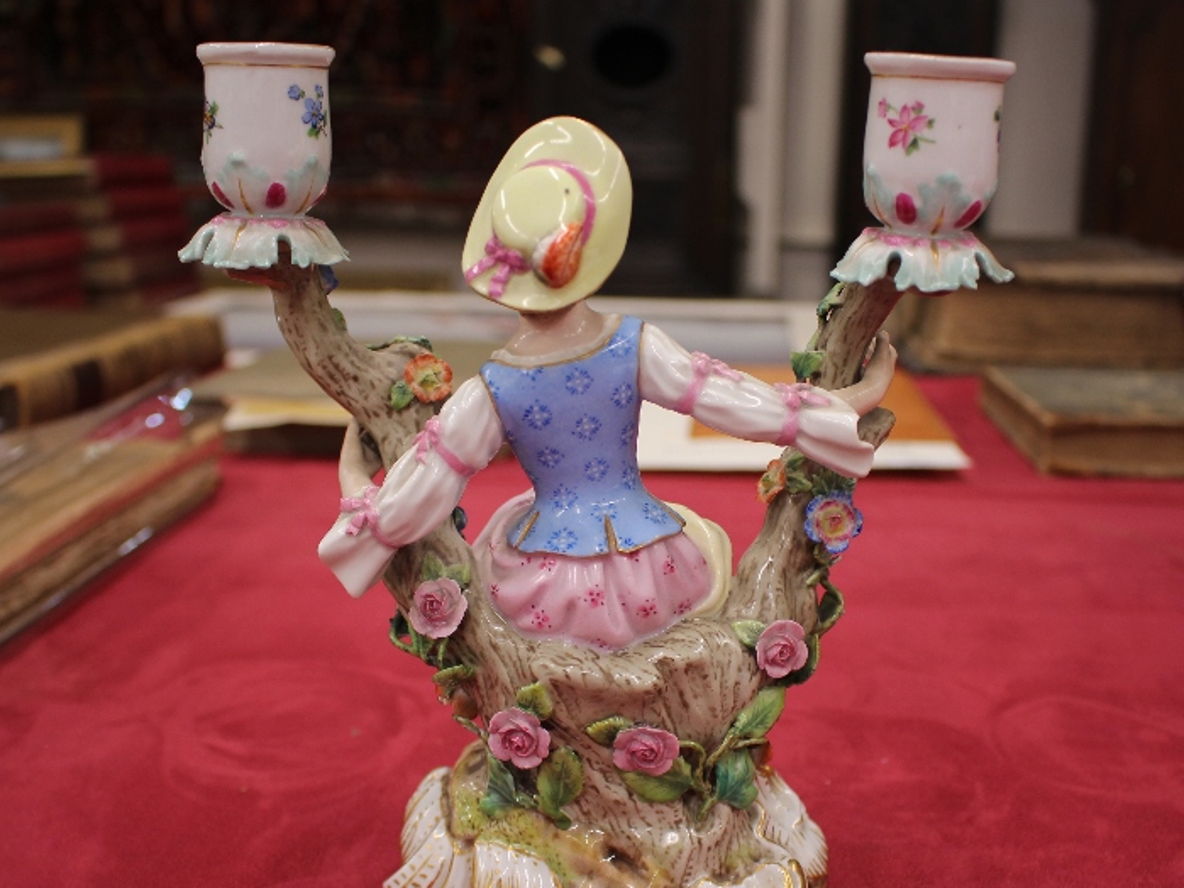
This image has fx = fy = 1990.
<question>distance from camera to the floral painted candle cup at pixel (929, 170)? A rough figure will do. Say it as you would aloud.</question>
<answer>Four hundred forty-two millimetres</answer>
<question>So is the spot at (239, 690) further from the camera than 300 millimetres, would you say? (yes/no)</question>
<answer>Yes</answer>
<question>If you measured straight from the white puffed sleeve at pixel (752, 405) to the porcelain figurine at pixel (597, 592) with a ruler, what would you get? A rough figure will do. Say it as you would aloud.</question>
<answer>Fifty-nine millimetres</answer>
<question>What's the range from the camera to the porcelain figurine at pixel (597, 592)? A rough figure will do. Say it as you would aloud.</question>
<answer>Four hundred seventy-six millimetres</answer>
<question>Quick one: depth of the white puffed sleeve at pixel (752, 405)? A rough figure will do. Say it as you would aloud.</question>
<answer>Four hundred sixty millimetres</answer>
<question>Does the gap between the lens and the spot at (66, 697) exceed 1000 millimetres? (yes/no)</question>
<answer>No</answer>
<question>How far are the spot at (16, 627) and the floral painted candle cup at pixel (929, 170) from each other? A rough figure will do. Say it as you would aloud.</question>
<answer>Three hundred fifty-seven millimetres</answer>
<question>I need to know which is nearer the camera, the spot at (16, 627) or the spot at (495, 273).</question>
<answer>The spot at (495, 273)</answer>
